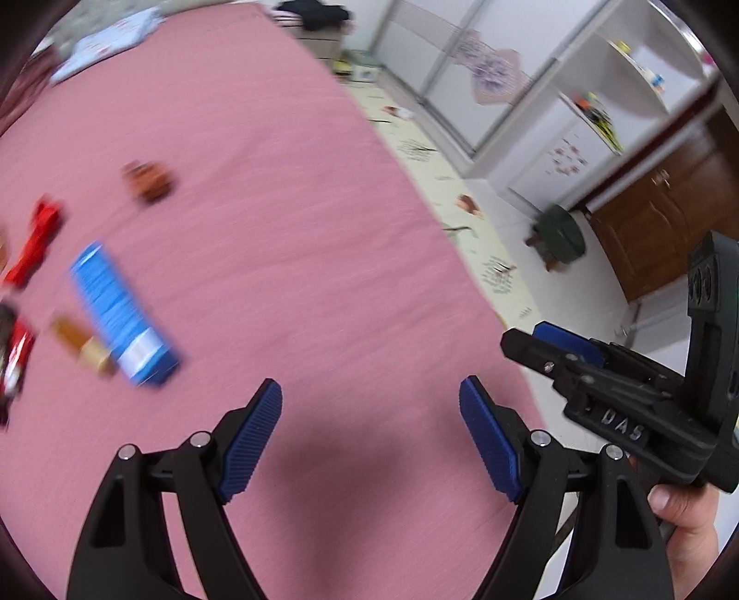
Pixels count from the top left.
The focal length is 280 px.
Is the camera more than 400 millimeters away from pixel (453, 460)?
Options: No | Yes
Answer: No
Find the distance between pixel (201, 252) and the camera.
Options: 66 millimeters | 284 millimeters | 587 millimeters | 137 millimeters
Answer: 284 millimeters
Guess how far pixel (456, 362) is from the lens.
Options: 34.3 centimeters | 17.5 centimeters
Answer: 34.3 centimeters
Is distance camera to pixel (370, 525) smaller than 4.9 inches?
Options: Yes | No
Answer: No
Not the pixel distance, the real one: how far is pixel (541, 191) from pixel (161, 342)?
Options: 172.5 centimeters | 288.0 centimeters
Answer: 172.5 centimeters
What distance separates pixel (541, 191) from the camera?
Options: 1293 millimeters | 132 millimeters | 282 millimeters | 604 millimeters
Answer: 1293 millimeters
